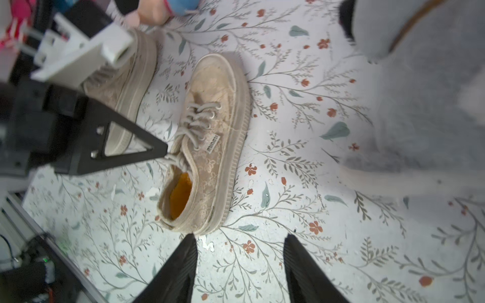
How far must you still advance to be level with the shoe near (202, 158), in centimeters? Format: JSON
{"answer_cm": 11.5}
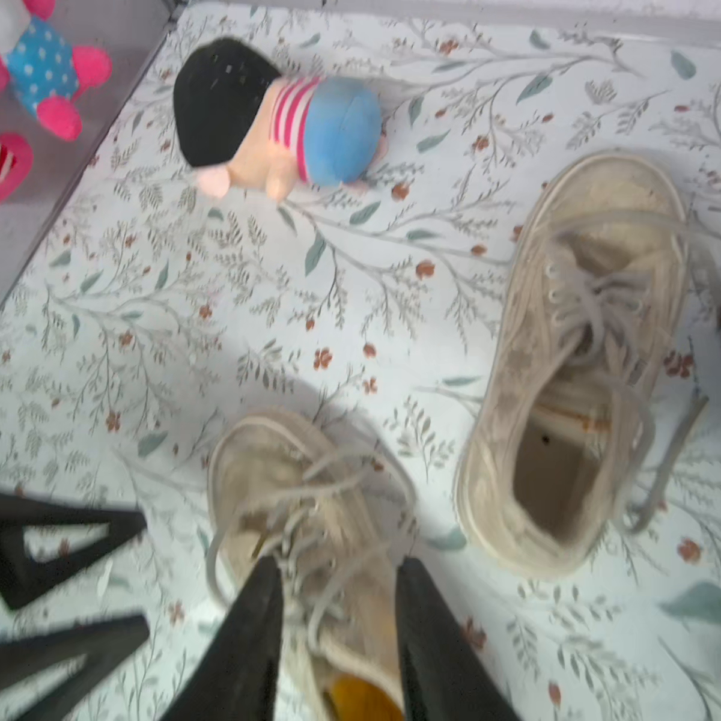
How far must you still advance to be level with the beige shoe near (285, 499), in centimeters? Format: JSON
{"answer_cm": 11.5}
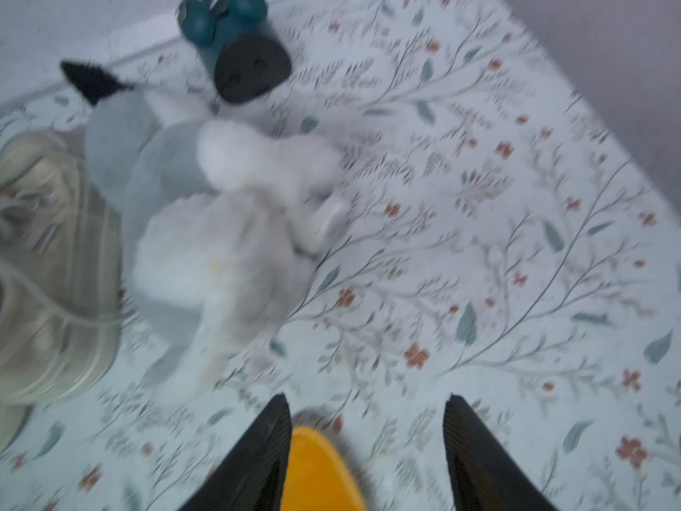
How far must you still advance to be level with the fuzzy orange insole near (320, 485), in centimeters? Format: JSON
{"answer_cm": 5.2}
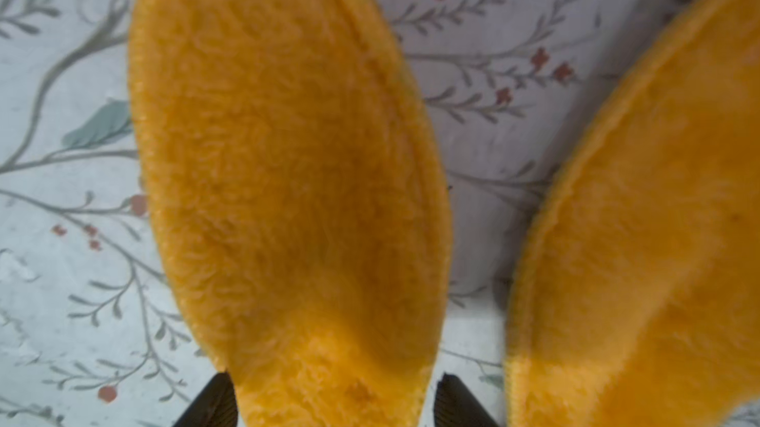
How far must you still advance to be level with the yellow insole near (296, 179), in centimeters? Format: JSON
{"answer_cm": 1.7}
